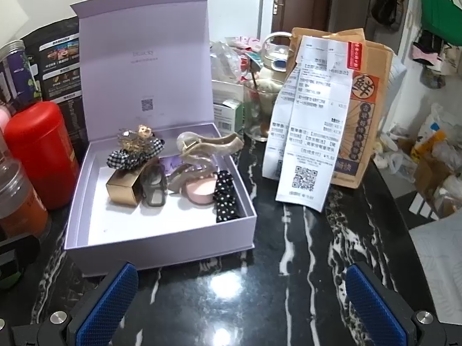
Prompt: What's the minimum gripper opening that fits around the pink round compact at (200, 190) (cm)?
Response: 4.0 centimeters

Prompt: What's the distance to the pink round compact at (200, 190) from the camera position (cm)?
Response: 34.4 centimeters

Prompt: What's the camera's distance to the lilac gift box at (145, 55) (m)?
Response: 0.345 meters

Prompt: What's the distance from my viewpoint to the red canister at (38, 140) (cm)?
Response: 25.3 centimeters

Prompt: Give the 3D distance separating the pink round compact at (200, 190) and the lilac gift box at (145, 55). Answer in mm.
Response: 239 millimeters

